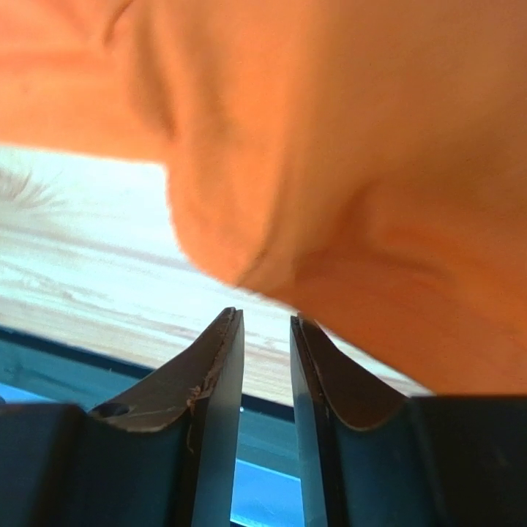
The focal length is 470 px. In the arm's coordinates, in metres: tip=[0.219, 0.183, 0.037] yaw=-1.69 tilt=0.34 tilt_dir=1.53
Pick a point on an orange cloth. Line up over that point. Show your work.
Orange cloth: at (451, 162)
Where the gripper would land: (288, 255)
Gap right in the picture ≈ 0.041 m
Gap up in the picture ≈ 0.052 m
Picture right, in the arm's axes = (cos(yaw), sin(yaw)) = (cos(-1.69), sin(-1.69)) = (-0.119, -0.993)
Picture up, in the arm's axes = (-sin(yaw), cos(yaw)) = (0.993, -0.119)
Move = gap right · picture right + gap up · picture up = 0.041 · (-0.119, -0.993) + 0.052 · (0.993, -0.119) = (0.047, -0.047) m
Goal = tip + move = (0.219, 0.183) + (0.047, -0.047) = (0.266, 0.136) m
Distance to move = √(0.047² + (-0.047)²) = 0.066 m
Already lined up (within 0.02 m)? 0.066 ≥ 0.02, so no
